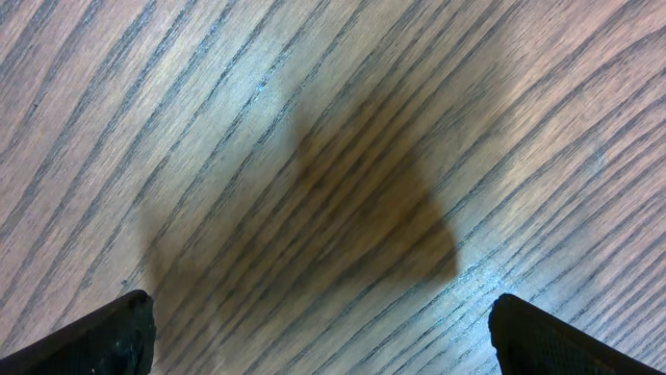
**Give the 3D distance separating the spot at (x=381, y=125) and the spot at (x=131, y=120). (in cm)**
roughly 7.3 centimetres

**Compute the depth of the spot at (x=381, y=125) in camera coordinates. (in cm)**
Approximately 9.7 centimetres.

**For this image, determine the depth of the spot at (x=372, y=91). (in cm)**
Depth: 9.5 centimetres.

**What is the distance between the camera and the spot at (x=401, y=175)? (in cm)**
The depth is 10.0 centimetres.

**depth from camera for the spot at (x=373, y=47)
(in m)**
That's 0.093 metres.

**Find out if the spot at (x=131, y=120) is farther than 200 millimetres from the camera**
No

